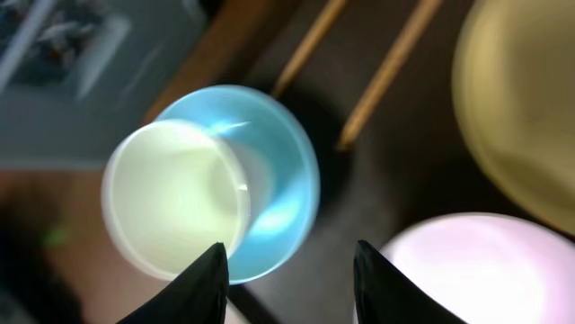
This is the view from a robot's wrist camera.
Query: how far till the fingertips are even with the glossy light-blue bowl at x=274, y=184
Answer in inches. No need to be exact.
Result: Around 4 inches forward.
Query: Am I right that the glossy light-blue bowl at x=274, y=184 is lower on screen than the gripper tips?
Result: No.
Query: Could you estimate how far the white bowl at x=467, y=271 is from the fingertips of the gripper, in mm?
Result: Something like 141 millimeters.
